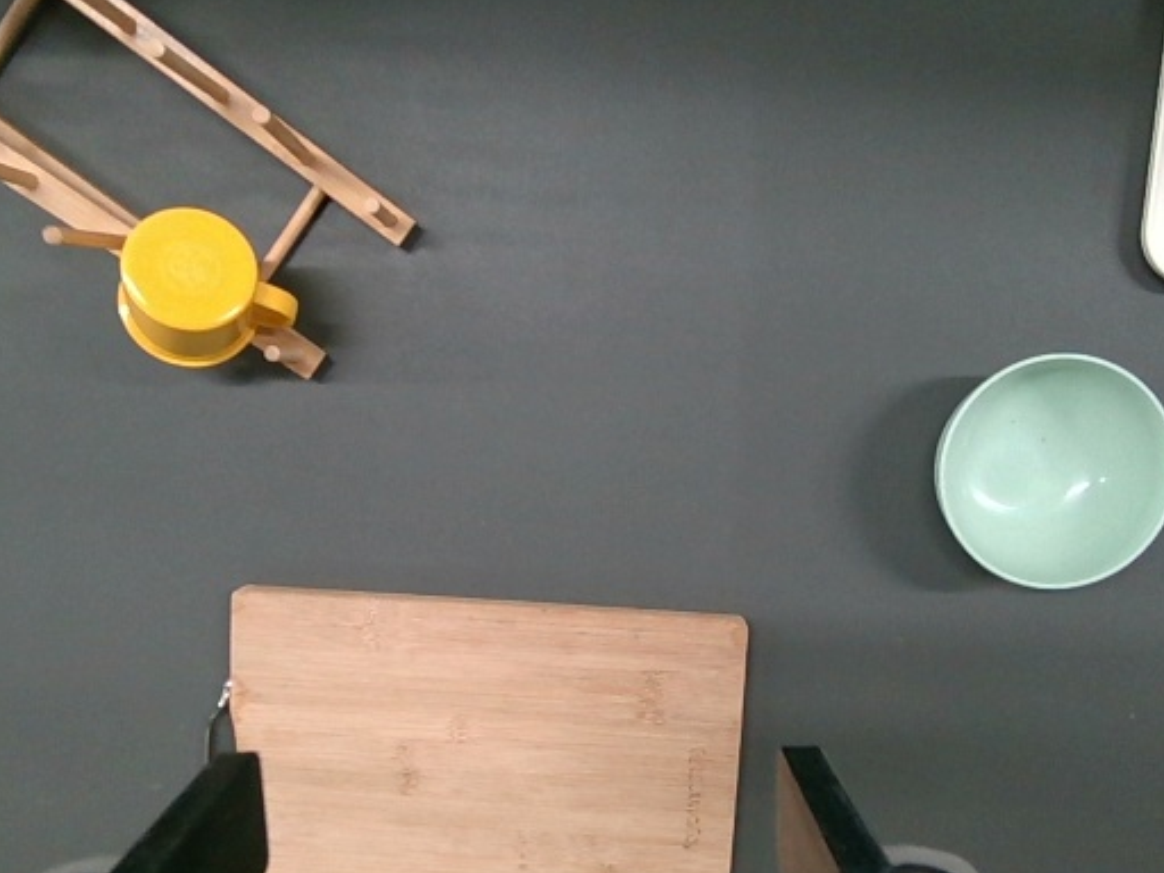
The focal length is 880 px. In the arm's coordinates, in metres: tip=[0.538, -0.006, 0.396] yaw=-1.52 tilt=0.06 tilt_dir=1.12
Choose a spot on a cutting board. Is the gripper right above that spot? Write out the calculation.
Cutting board: pixel (499, 776)
Spot straight below the gripper: (596, 533)
Offset right in the image ≈ -0.065 m
Offset up in the image ≈ -0.156 m
Image right, in the arm's axes = (cos(yaw), sin(yaw)) = (cos(-1.52), sin(-1.52)) = (0.051, -0.999)
Image up, in the arm's axes = (-sin(yaw), cos(yaw)) = (0.999, 0.051)
Move = offset right * image right + offset up * image up = -0.065 * (0.051, -0.999) + (-0.156) * (0.999, 0.051) = (-0.159, 0.057) m
Target = tip + move = (0.538, -0.006) + (-0.159, 0.057) = (0.379, 0.051) m
Length of the move = sqrt((-0.159)^2 + 0.057^2) = 0.169 m
Lined up (within 0.02 m)? 0.169 >= 0.02, so no
